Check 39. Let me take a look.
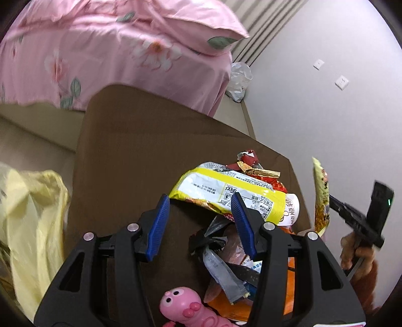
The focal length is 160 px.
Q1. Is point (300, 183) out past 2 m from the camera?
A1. No.

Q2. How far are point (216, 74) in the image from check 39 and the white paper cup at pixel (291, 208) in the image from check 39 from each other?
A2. Straight line: 0.301 m.

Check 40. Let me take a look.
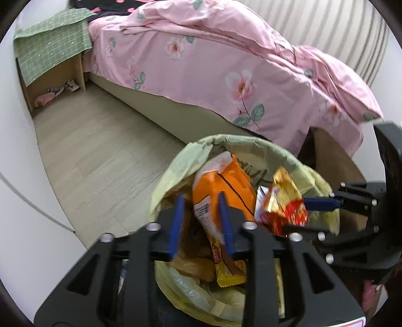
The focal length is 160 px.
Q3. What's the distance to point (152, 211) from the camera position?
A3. Roughly 0.110 m.

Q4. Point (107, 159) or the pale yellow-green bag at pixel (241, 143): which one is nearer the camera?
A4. The pale yellow-green bag at pixel (241, 143) is nearer the lens.

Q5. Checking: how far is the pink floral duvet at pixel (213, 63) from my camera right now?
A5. 0.446 m from the camera.

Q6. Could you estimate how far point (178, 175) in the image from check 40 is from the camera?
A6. Around 0.135 m.

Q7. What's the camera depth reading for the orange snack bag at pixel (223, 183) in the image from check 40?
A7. It's about 0.146 m away.

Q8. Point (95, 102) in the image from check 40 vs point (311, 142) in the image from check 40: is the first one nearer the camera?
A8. No.

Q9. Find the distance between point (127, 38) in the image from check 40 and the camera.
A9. Approximately 0.545 m.

